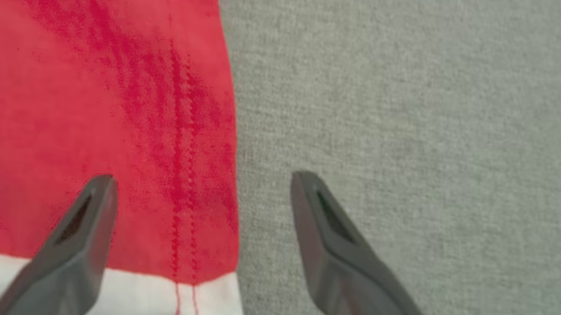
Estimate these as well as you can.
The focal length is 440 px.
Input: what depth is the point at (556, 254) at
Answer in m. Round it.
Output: 0.16
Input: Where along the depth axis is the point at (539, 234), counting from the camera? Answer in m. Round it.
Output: 0.16
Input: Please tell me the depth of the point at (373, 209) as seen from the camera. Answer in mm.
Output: 149
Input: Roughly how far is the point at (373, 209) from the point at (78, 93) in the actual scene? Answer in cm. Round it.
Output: 10
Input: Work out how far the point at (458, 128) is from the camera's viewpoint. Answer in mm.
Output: 175
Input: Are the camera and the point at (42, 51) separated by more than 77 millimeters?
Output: yes
